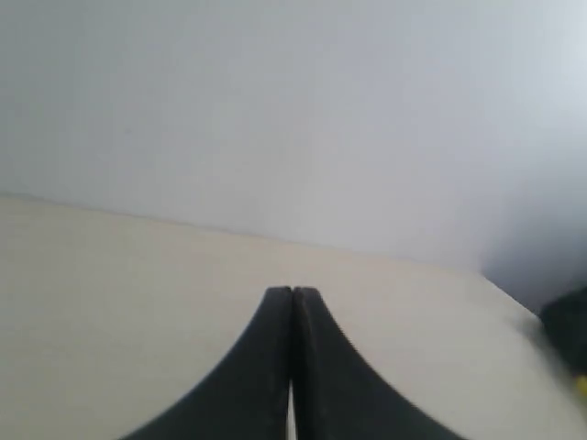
more remote of pixel (91, 248) and pixel (376, 169): pixel (376, 169)
nearest pick (pixel (417, 387), pixel (414, 339)): pixel (417, 387)
d_depth(pixel (297, 123), pixel (15, 202)) (metres): 0.136
pixel (21, 98) camera depth (metres): 0.553
